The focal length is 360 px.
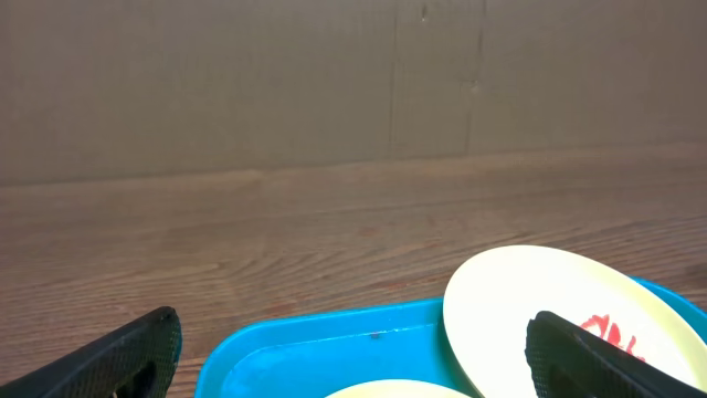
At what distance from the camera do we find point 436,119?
2.045 feet

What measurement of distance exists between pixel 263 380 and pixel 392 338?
0.106m

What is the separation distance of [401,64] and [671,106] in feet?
1.822

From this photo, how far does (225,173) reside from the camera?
0.597m

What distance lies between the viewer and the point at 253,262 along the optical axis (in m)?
0.391

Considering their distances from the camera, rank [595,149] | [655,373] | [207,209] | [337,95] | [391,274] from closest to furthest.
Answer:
[655,373] < [391,274] < [207,209] < [337,95] < [595,149]

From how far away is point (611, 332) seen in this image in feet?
0.940

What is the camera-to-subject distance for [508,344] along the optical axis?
0.277 metres

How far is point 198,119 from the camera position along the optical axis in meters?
0.558

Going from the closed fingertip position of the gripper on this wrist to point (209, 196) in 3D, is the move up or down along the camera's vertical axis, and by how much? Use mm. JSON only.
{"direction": "up", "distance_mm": 39}

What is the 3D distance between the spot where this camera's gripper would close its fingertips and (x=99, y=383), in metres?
0.055

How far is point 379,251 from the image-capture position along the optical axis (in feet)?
1.337

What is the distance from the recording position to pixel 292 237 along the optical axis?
1.422 ft

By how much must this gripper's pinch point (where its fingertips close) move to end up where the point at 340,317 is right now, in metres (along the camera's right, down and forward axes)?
(-0.011, 0.065, 0.205)

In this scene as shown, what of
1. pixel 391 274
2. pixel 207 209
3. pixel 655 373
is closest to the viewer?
pixel 655 373

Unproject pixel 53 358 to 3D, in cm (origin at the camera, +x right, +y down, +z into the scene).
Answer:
(-24.1, 12.7, 28.4)

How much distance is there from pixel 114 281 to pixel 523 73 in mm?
663

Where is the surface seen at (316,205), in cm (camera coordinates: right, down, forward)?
(-5.3, 0.7, 50.1)

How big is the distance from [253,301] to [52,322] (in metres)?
0.176

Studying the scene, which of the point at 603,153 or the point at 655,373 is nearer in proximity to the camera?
the point at 655,373

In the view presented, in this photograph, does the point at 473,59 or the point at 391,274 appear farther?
the point at 473,59

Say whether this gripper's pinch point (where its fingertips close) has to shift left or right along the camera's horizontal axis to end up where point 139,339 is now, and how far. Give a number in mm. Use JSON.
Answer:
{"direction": "left", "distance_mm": 46}

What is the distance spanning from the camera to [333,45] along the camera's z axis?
544 mm

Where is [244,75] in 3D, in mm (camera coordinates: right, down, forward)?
(-167, -188, 542)

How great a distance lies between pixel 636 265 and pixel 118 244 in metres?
0.582

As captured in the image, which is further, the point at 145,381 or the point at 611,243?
the point at 611,243

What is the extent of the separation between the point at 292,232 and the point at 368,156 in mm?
245
